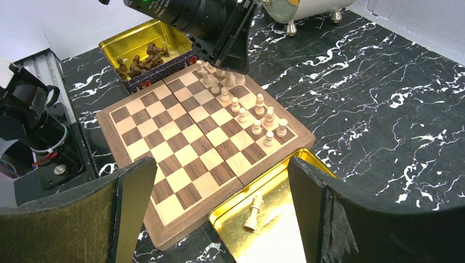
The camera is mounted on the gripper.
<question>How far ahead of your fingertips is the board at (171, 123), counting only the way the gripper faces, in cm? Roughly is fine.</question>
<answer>20 centimetres</answer>
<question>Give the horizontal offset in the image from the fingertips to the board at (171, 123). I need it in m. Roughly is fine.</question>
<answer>left: 0.10 metres</answer>
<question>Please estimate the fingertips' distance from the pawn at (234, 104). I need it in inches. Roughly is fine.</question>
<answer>11 inches</answer>
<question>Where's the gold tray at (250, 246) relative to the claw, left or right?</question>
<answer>right</answer>
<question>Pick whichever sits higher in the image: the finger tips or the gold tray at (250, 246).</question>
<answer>the finger tips</answer>
